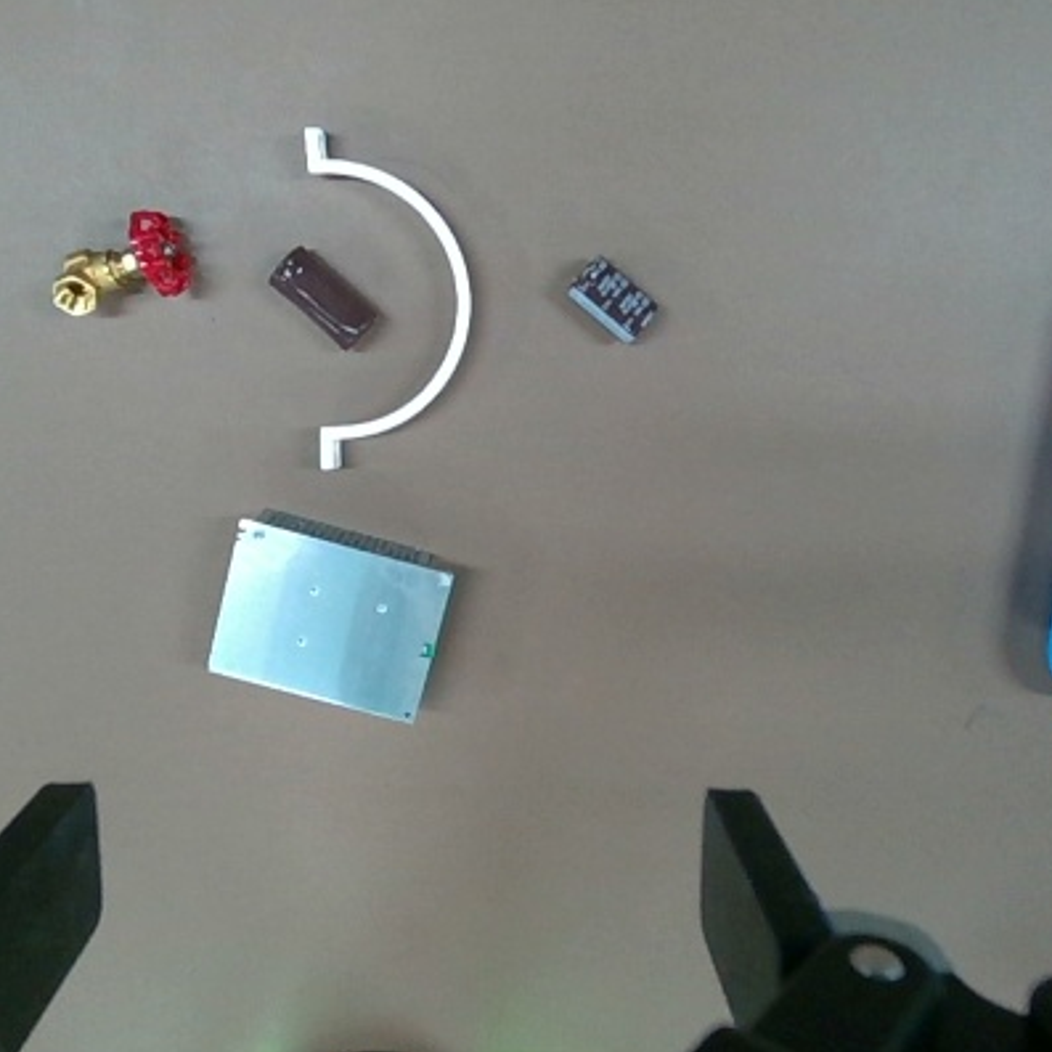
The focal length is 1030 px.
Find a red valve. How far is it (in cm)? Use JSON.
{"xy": [157, 245], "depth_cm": 57.5}
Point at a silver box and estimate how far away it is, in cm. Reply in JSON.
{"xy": [329, 610], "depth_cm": 61.2}
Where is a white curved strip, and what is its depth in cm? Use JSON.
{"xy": [324, 165], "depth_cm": 58.8}
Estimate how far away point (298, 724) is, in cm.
66.4
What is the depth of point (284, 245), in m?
0.614
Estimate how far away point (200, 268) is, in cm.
61.8
